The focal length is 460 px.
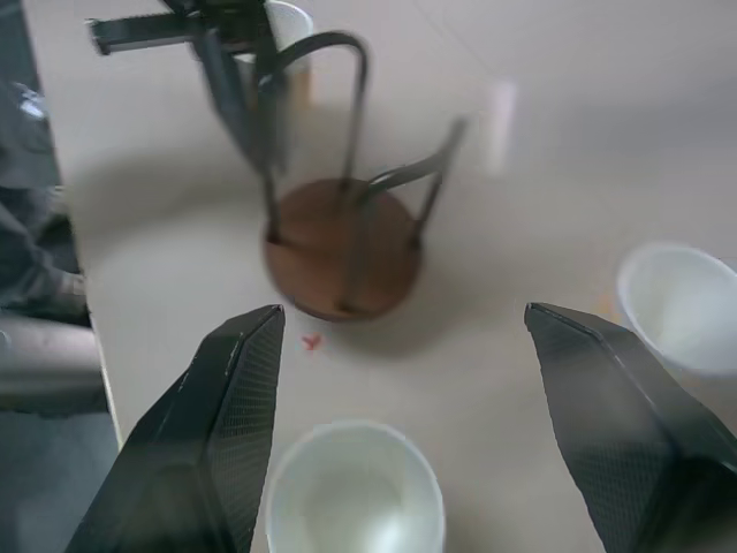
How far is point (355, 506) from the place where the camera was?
25.8 cm

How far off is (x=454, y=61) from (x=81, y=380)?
1.563ft

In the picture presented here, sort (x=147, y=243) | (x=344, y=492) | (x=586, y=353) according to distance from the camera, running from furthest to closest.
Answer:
(x=147, y=243), (x=344, y=492), (x=586, y=353)

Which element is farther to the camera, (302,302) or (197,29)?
(302,302)

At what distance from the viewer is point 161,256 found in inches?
13.20

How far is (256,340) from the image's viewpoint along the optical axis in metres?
0.08

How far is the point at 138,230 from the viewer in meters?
0.34

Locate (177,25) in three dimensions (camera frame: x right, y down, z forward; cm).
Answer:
(-8.9, -12.0, 21.6)

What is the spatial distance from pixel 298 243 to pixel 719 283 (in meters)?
0.26

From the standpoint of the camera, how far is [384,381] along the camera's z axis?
0.29m

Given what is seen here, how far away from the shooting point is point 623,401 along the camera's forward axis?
6.6cm

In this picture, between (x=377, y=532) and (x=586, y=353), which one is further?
(x=377, y=532)

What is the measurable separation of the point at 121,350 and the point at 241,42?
0.21 m

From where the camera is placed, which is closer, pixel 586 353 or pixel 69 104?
pixel 586 353

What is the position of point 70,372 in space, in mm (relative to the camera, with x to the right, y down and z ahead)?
(-271, 90, 416)

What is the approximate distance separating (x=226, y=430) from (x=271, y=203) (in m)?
0.25

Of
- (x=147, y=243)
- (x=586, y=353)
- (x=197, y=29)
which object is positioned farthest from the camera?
(x=147, y=243)

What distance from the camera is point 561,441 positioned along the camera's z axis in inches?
3.32

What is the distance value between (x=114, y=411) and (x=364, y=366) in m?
0.16

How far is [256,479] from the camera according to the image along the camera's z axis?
0.248ft

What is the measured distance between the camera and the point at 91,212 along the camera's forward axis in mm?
353

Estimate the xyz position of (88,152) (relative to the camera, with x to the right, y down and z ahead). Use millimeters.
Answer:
(-233, -105, 380)
